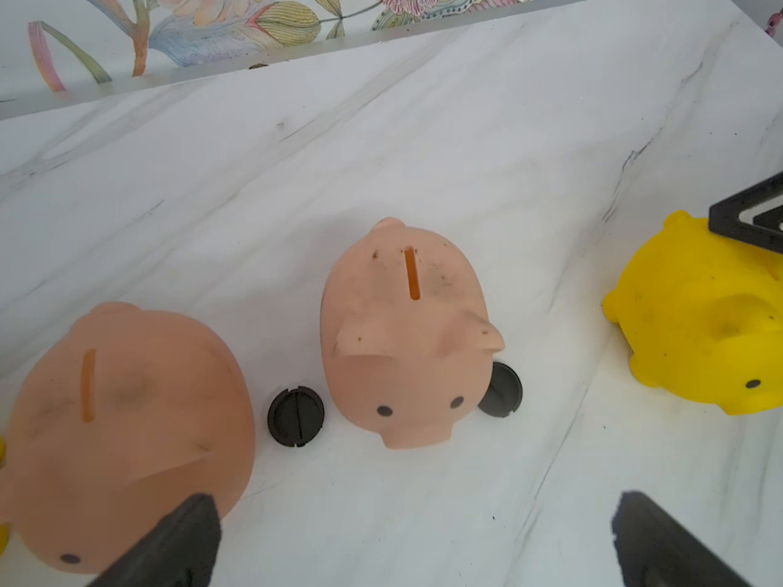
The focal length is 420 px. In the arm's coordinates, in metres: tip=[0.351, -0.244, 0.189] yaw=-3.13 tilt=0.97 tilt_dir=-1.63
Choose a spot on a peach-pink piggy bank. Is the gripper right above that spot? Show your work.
Peach-pink piggy bank: at (129, 427)
Spot straight below the gripper: (392, 520)
Offset right in the picture ≈ -0.112 m
Offset up in the picture ≈ 0.032 m
Picture right, in the arm's axes = (cos(yaw), sin(yaw)) = (cos(-3.13), sin(-3.13)) = (-1.000, -0.012)
Picture up, in the arm's axes = (-sin(yaw), cos(yaw)) = (0.012, -1.000)
Move = offset right · picture right + offset up · picture up = -0.112 · (-1.000, -0.012) + 0.032 · (0.012, -1.000) = (0.112, -0.031) m
Goal = tip + move = (0.351, -0.244) + (0.112, -0.031) = (0.463, -0.275) m
Distance to move = √(0.112² + (-0.031)²) = 0.116 m
Lined up (within 0.02 m)? 0.116 ≥ 0.02, so no
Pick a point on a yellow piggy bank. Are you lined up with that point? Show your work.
Yellow piggy bank: at (722, 317)
Spot straight below the gripper: (392, 520)
Offset right in the picture ≈ 0.176 m
Offset up in the picture ≈ 0.091 m
Picture right, in the arm's axes = (cos(yaw), sin(yaw)) = (cos(-3.13), sin(-3.13)) = (-1.000, -0.012)
Picture up, in the arm's axes = (-sin(yaw), cos(yaw)) = (0.012, -1.000)
Move = offset right · picture right + offset up · picture up = 0.176 · (-1.000, -0.012) + 0.091 · (0.012, -1.000) = (-0.175, -0.093) m
Goal = tip + move = (0.351, -0.244) + (-0.175, -0.093) = (0.176, -0.337) m
Distance to move = √((-0.175)² + (-0.093)²) = 0.198 m
Lined up (within 0.02 m)? 0.198 ≥ 0.02, so no
